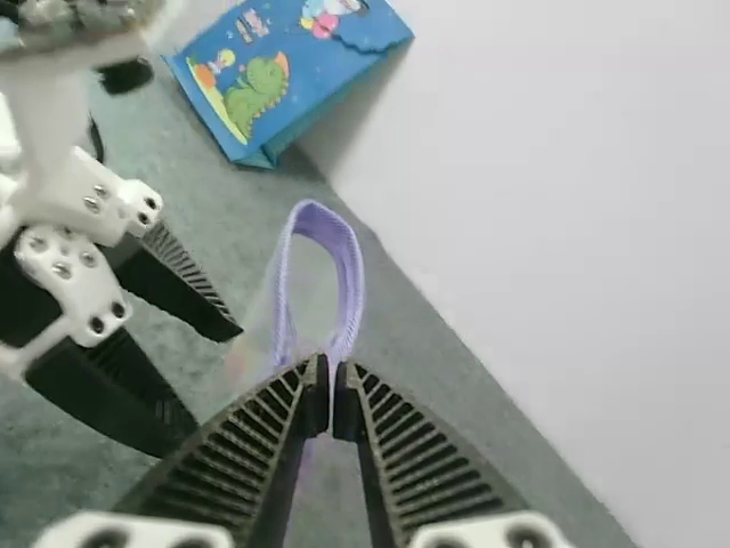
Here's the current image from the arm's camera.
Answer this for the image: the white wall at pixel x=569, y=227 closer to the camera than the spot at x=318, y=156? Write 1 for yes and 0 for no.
1
